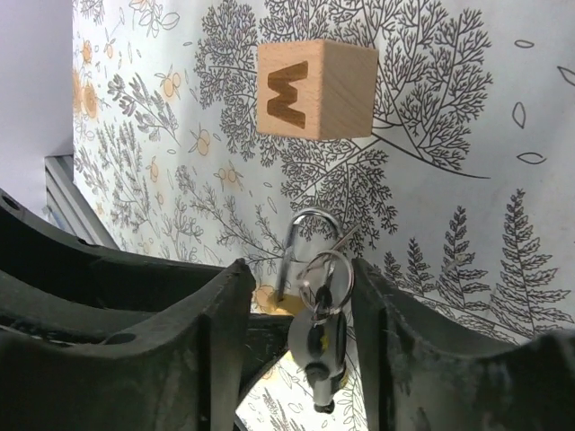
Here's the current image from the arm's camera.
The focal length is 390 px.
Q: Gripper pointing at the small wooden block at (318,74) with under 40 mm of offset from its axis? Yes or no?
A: no
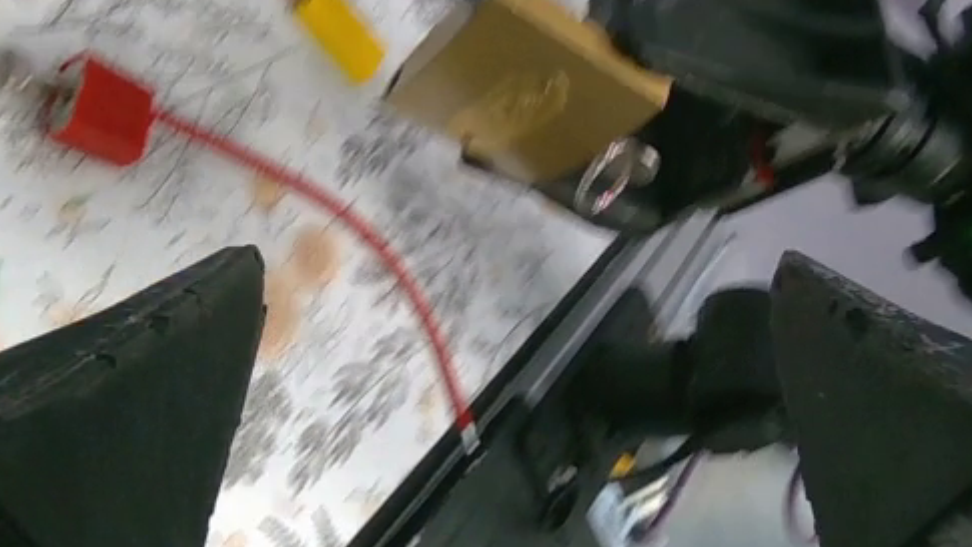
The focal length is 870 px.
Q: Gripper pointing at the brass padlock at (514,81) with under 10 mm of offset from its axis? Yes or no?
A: no
